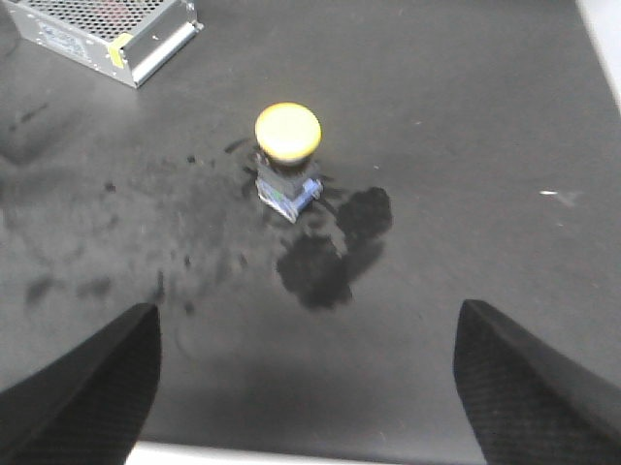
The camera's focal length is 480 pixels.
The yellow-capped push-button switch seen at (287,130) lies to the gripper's left.
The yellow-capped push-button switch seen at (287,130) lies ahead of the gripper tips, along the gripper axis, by 18.6 cm.
